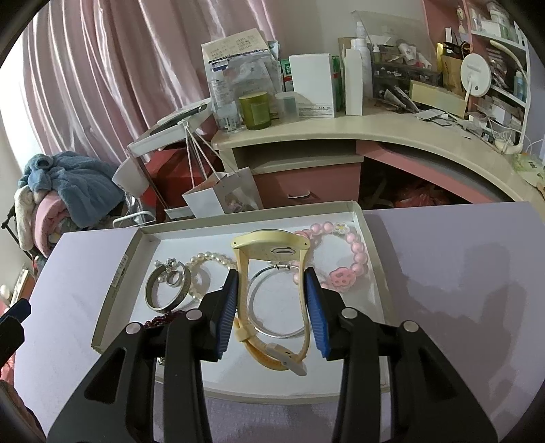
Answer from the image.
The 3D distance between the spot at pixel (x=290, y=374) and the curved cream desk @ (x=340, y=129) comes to 49.9 centimetres.
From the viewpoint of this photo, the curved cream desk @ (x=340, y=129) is 46.0 centimetres away.
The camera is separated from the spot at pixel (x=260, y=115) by 49.4 centimetres.
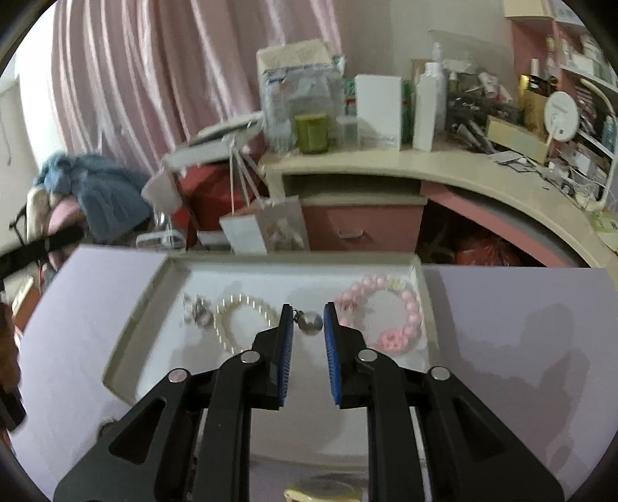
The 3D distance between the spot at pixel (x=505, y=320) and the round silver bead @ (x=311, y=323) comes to 20.6 centimetres.
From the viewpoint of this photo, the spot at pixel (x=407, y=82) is 42.5 centimetres away.
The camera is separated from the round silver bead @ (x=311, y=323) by 11.9 centimetres.
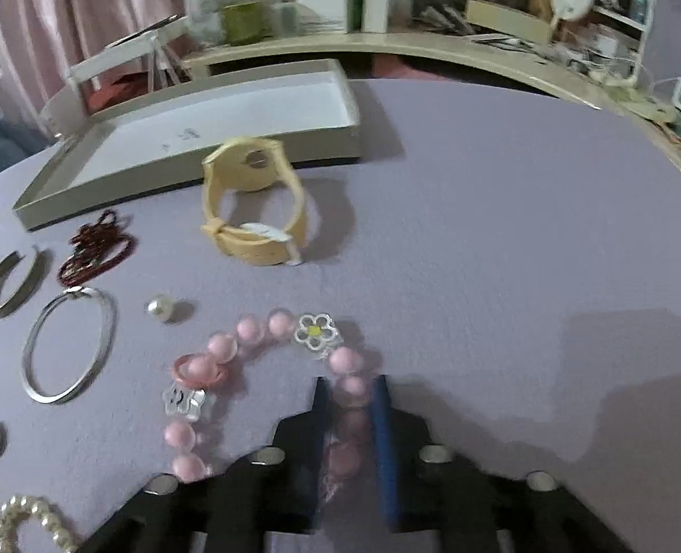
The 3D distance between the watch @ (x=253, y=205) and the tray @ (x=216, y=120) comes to 15.5 centimetres.
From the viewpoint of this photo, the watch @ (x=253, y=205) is 20.4 centimetres away.
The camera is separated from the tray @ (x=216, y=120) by 29.6 centimetres.
